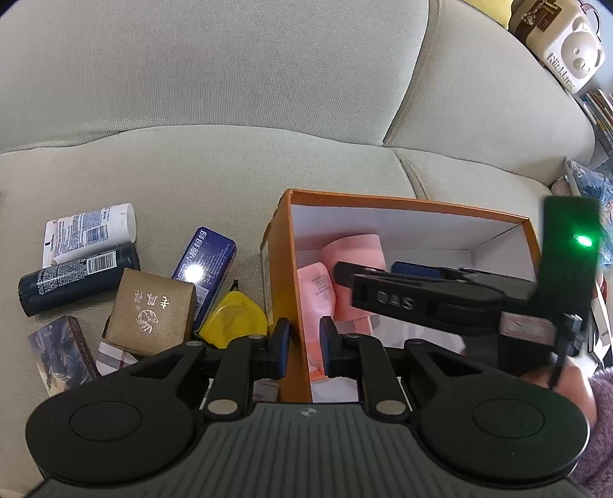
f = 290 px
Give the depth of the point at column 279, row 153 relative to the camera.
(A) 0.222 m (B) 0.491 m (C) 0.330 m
(C)

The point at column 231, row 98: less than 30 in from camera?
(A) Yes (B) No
(A)

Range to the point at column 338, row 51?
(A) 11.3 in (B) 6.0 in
(A)

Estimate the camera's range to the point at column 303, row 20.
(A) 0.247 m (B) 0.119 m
(A)

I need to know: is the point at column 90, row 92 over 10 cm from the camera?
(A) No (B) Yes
(B)

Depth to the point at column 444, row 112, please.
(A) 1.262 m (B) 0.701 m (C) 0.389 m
(C)

